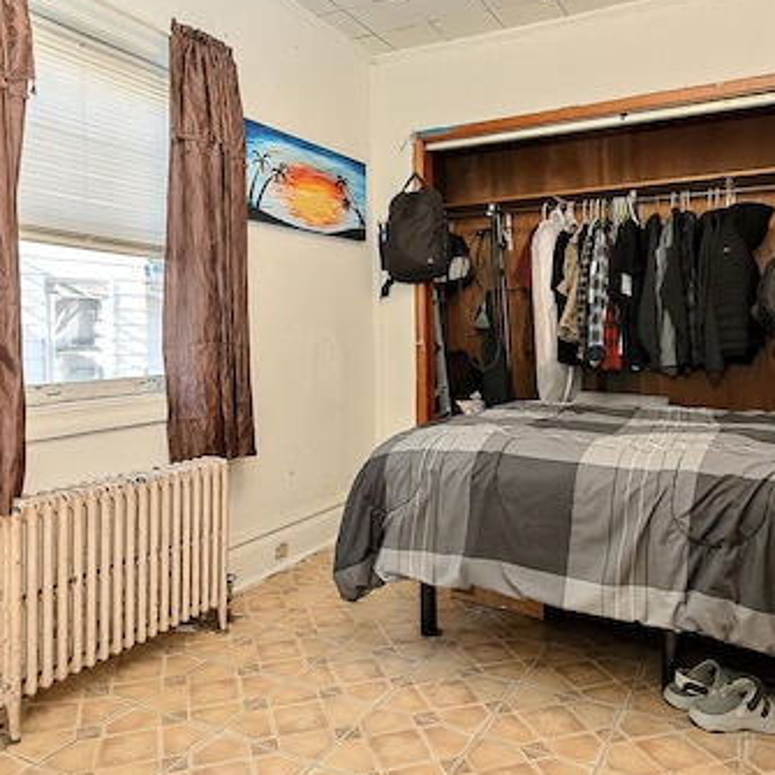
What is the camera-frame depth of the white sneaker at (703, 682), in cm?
205.5
